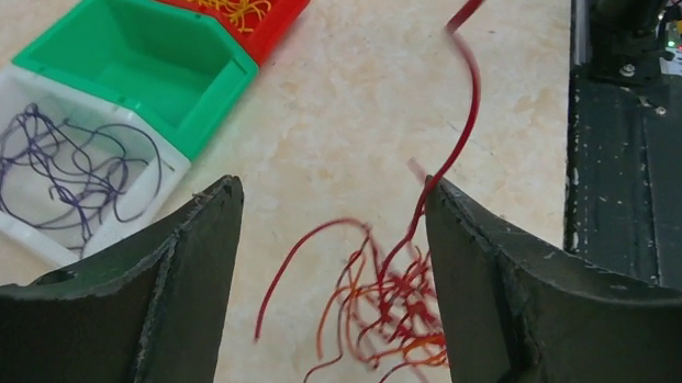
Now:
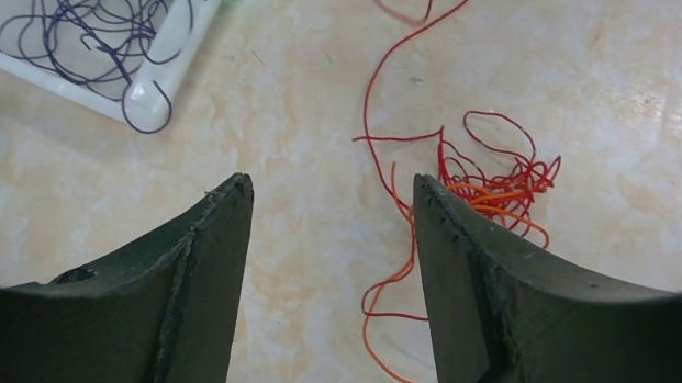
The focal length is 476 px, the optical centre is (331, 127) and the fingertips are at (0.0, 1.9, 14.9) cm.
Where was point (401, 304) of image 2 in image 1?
out of view
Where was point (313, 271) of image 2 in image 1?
out of view
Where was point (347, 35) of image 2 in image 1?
[291, 217]
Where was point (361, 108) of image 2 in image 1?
[298, 282]
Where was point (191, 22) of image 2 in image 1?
[158, 187]
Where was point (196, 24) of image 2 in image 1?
[161, 190]
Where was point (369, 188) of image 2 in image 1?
[302, 355]
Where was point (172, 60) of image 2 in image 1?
[135, 220]
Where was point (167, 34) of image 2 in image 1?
[135, 195]
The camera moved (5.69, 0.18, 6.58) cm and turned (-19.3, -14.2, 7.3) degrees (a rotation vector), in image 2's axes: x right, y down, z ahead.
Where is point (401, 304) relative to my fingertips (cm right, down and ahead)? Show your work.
Match in image 1: out of view, so can't triangulate
Depth by eye ≈ 27.7 cm
Right of the camera = (x − centre x) × depth / focal length = (401 − 331) × 27.7 / 476 = 4.1 cm
Down from the camera = (y − centre y) × depth / focal length = (304 − 127) × 27.7 / 476 = 10.3 cm
From the fingertips = (right, down, depth) − fingertips = (4.1, 10.3, 27.7) − (0.0, 1.9, 14.9) = (4.1, 8.4, 12.8) cm
Would the fingertips close on that exact spot? no
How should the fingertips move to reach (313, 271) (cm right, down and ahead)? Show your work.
Match in image 1: out of view, so can't triangulate
Depth by eye ≈ 29.8 cm
Right of the camera = (x − centre x) × depth / focal length = (313 − 331) × 29.8 / 476 = -1.1 cm
Down from the camera = (y − centre y) × depth / focal length = (271 − 127) × 29.8 / 476 = 9.0 cm
From the fingertips = (right, down, depth) − fingertips = (-1.1, 9.0, 29.8) − (0.0, 1.9, 14.9) = (-1.1, 7.1, 14.9) cm
Would the fingertips close on that exact spot? no
